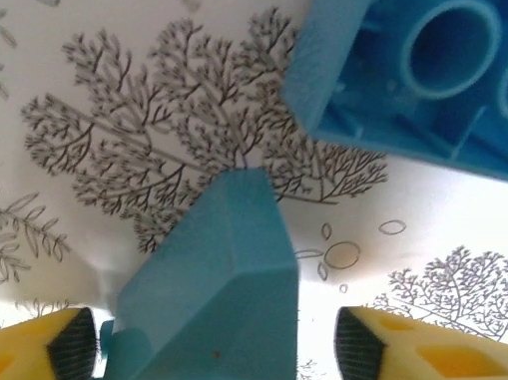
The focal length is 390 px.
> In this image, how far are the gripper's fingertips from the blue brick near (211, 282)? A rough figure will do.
34 mm.
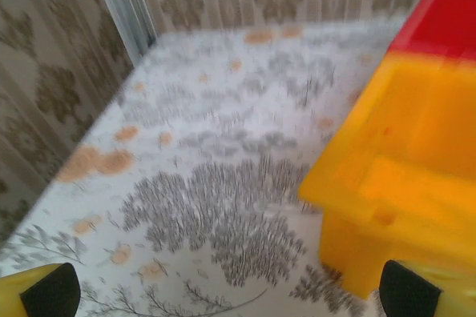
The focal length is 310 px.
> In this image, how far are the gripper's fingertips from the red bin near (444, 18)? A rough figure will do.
267 mm.
